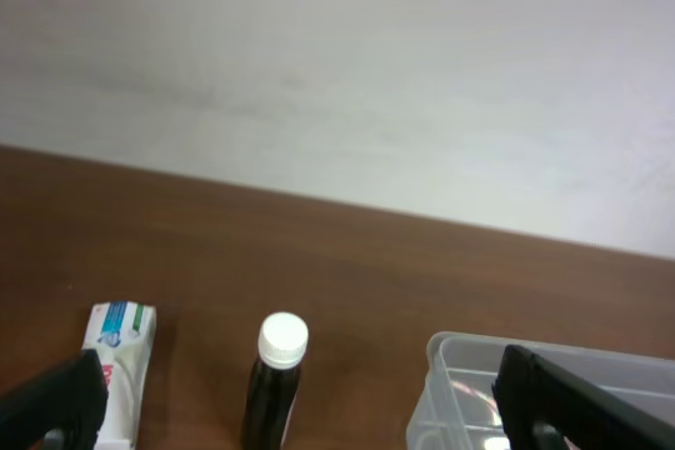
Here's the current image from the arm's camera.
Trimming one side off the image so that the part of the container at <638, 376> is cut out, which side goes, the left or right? right
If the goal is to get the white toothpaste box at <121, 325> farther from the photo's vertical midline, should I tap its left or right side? right
